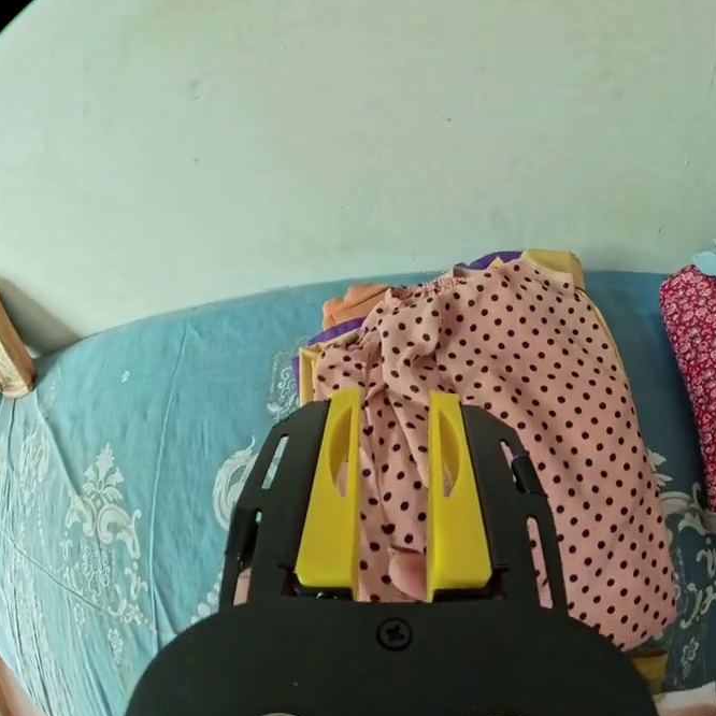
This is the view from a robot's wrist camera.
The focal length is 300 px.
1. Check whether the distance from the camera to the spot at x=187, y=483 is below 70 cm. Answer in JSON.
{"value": true}
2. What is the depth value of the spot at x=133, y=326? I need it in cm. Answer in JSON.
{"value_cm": 66.0}
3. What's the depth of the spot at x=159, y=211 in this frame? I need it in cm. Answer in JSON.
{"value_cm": 43.1}
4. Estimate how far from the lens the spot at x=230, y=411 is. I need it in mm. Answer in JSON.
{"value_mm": 450}
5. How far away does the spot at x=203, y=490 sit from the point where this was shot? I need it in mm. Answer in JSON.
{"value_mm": 383}
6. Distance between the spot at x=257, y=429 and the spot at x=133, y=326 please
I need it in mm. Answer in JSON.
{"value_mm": 524}
